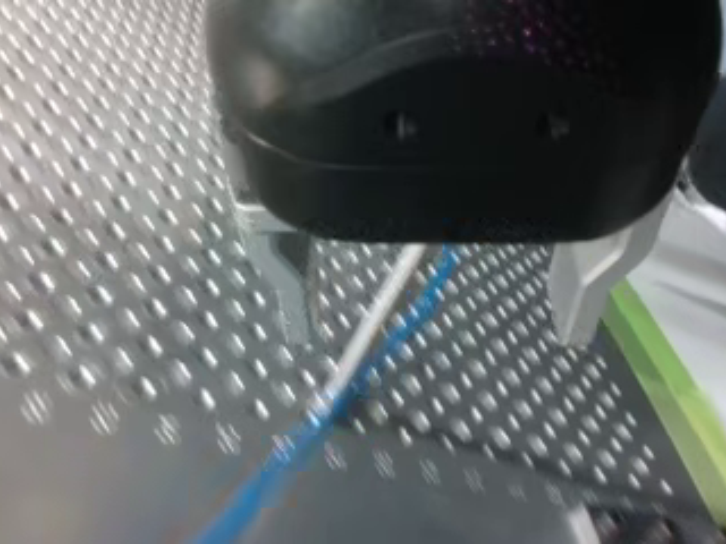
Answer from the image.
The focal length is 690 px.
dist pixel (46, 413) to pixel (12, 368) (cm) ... 2.0
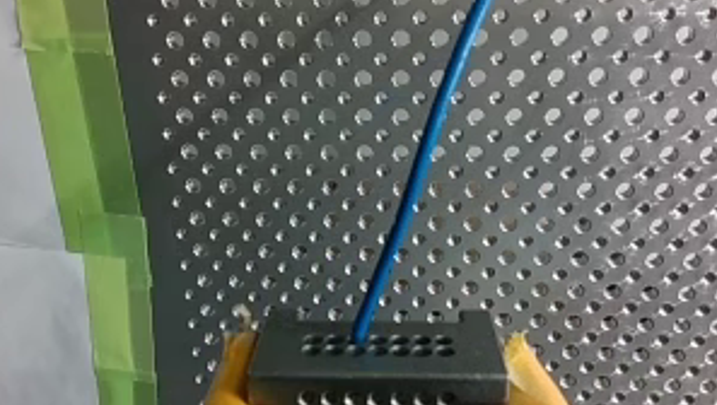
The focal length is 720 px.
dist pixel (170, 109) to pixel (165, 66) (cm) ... 2.3
